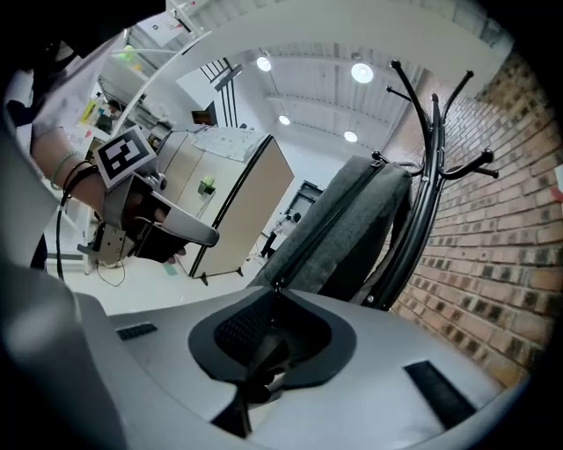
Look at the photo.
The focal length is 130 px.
1. Is point x=292, y=268 at less than 0.3m from the camera?
Yes.
2. Depth estimate for point x=326, y=273, please.
0.12m.
3. How far is point x=283, y=209 from where the picture was taken?
5.16m.
4. Quick check: how far is point x=388, y=256 from point x=215, y=156?
1.74m.
